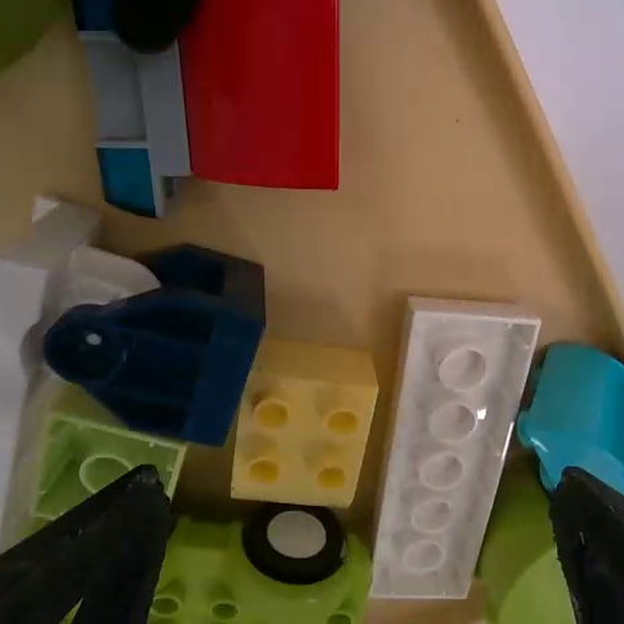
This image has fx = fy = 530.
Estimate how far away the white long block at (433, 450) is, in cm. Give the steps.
Actual size ≈ 3.3 cm
Edge pixels: (388, 443), (504, 461)
Size in the image = √((504 - 388)² + (461 - 443)²) = 117 px
Distance = focal length · actual size / size in the image = 530 · 3.3 / 117 = 14.9 cm
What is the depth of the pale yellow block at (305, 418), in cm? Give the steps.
Actual size ≈ 4.2 cm
Edge pixels: (292, 502), (317, 345)
Size in the image = √((317 - 292)² + (502 - 345)²) = 159 px
Distance = focal length · actual size / size in the image = 530 · 4.2 / 159 = 14.0 cm
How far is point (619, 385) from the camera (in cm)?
14.0
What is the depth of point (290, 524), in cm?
15.1
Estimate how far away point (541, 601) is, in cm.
14.0
